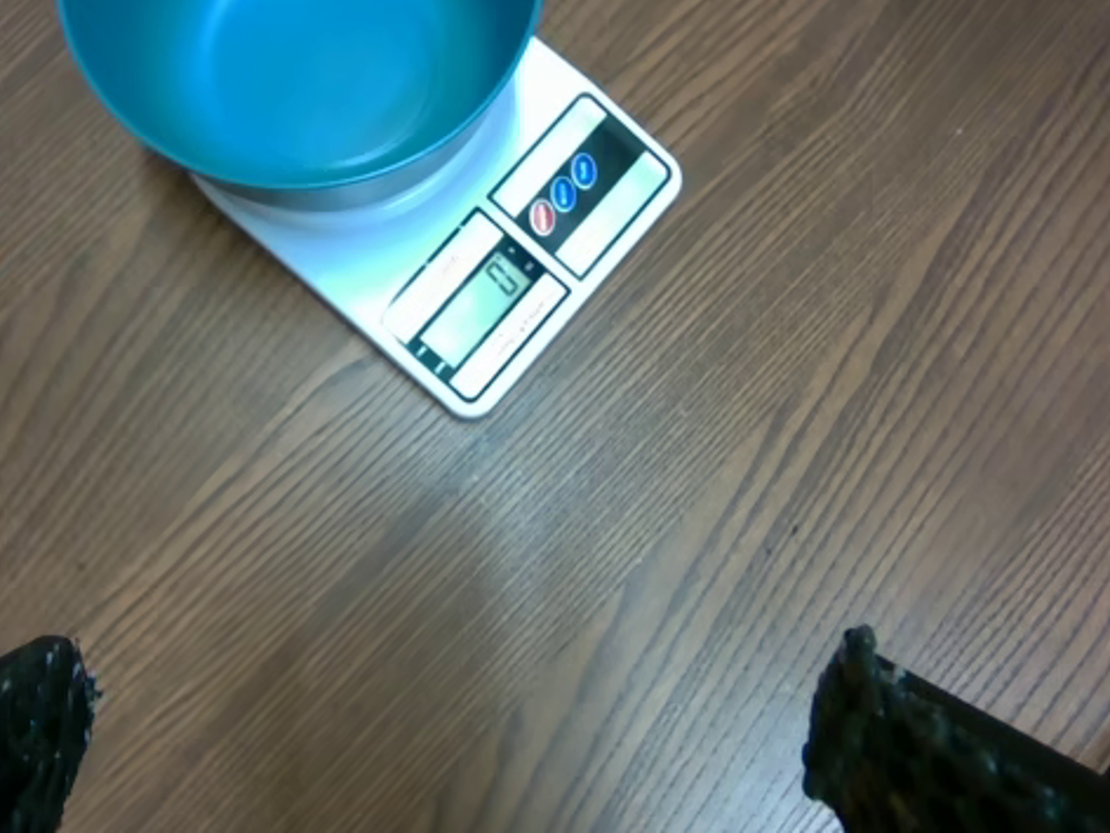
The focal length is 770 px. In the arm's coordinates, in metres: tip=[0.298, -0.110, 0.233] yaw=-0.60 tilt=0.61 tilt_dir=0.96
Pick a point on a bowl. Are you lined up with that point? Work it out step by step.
Bowl: at (295, 81)
Spot straight below the gripper: (454, 573)
Gap right in the image ≈ -0.068 m
Gap up in the image ≈ 0.204 m
Image right, in the arm's axes = (cos(yaw), sin(yaw)) = (cos(-0.60), sin(-0.60)) = (0.825, -0.565)
Image up, in the arm's axes = (-sin(yaw), cos(yaw)) = (0.565, 0.825)
Move = gap right × image right + gap up × image up = -0.068 × (0.825, -0.565) + 0.204 × (0.565, 0.825) = (0.059, 0.207) m
Target = tip + move = (0.298, -0.110) + (0.059, 0.207) = (0.357, 0.097) m
Distance to move = √(0.059² + 0.207²) = 0.215 m
Lined up (within 0.02 m)? 0.215 ≥ 0.02, so no
